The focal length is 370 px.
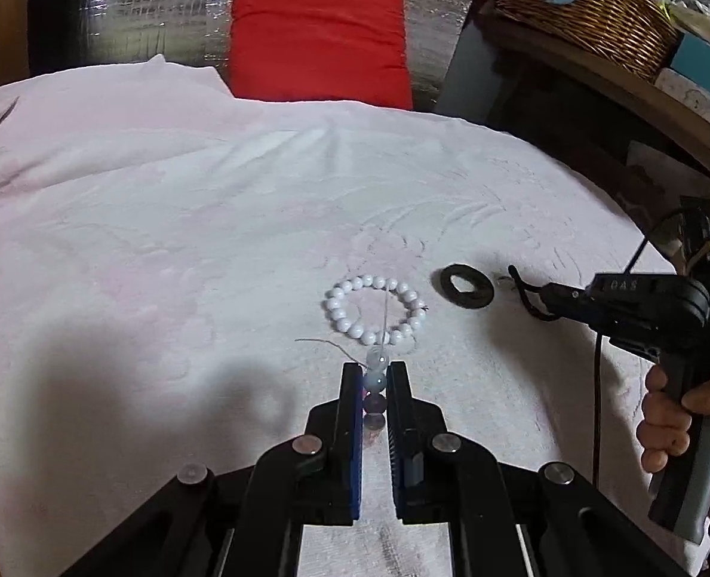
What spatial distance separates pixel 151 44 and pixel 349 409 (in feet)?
3.093

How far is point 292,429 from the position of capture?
7.50 inches

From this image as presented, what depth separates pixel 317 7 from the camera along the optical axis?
1.978 feet

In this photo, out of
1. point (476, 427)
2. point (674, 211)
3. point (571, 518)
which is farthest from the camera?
point (674, 211)

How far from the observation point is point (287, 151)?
1.338 ft

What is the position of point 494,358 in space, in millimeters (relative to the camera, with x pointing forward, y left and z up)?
(247, -99, -50)

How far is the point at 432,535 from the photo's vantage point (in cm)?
15.8

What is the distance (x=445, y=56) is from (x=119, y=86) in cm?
83.6

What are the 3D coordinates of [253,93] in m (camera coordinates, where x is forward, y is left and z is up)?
(0.581, 0.187, 0.352)

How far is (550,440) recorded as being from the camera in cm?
20.4

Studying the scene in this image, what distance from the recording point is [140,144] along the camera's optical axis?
1.183 feet

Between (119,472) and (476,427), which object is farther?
(476,427)

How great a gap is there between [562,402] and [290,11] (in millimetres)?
800

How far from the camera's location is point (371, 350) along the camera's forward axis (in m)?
0.235

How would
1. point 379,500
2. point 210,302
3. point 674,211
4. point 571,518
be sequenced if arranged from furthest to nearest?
point 674,211 > point 210,302 > point 379,500 > point 571,518

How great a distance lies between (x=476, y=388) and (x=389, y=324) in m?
0.074

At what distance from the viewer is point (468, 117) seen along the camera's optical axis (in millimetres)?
1048

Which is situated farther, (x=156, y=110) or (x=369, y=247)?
(x=156, y=110)

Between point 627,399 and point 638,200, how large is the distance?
752 mm

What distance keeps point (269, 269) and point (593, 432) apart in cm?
27.0

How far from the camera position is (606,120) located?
29.81 inches

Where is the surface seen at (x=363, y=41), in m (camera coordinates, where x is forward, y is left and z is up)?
(0.644, -0.013, 0.517)

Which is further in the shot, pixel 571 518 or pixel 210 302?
pixel 210 302
